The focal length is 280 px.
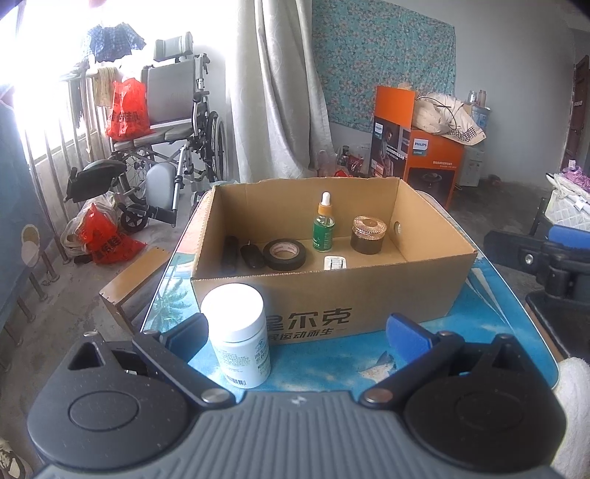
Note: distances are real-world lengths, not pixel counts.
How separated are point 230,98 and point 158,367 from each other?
1.449 m

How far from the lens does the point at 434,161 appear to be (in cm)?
138.9

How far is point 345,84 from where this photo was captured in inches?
68.36

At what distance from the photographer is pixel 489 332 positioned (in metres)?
0.314

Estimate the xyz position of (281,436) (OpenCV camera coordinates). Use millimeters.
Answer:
(-3, 38, 48)

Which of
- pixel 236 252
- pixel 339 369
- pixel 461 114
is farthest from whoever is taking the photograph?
pixel 461 114

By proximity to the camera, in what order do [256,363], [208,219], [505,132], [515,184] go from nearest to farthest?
[256,363], [208,219], [505,132], [515,184]

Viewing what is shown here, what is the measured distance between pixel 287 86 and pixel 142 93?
29.89 inches

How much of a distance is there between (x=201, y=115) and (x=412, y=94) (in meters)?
1.150

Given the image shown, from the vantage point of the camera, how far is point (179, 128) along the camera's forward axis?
1272 mm

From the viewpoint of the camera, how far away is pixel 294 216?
0.455m

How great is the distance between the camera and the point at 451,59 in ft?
5.296

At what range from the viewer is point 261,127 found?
128.0 cm

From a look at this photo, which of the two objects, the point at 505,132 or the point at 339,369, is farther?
the point at 505,132

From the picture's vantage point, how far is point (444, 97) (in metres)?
1.337

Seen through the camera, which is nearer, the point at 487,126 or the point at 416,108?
the point at 416,108

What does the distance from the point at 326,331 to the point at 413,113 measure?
1.387 metres

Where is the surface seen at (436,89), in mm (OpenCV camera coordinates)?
(1150, -1345, 1779)

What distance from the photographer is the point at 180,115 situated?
146.3cm

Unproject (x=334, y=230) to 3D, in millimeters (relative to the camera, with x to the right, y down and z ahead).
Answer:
(65, -38, 481)

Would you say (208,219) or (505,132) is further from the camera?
(505,132)

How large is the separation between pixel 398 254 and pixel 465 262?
0.593ft

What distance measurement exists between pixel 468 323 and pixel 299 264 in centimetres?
27.1
